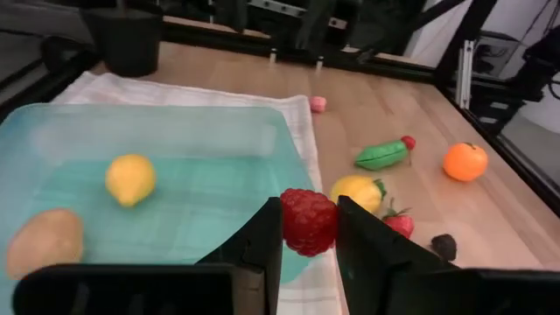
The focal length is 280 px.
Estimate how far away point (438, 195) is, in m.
0.372
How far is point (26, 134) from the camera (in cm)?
26.1
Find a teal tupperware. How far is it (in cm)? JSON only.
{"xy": [220, 151], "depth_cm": 35.1}
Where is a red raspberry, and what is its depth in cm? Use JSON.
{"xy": [310, 210], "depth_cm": 9.7}
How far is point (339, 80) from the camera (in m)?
0.606
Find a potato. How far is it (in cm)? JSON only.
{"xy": [45, 245], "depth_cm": 19.3}
